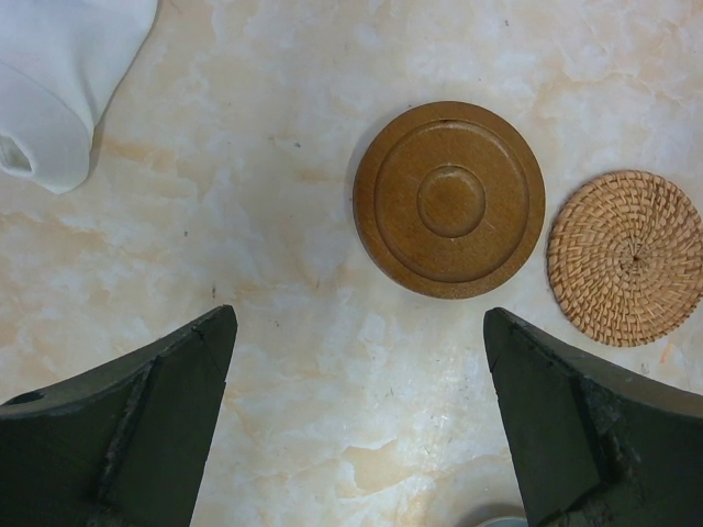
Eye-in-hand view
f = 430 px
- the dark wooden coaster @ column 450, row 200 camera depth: 241 mm.
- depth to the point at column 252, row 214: 232 mm.
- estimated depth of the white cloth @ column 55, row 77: 199 mm.
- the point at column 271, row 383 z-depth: 235 mm.
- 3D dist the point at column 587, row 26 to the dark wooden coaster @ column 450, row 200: 139 mm.
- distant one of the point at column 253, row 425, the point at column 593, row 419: The point at column 253, row 425.
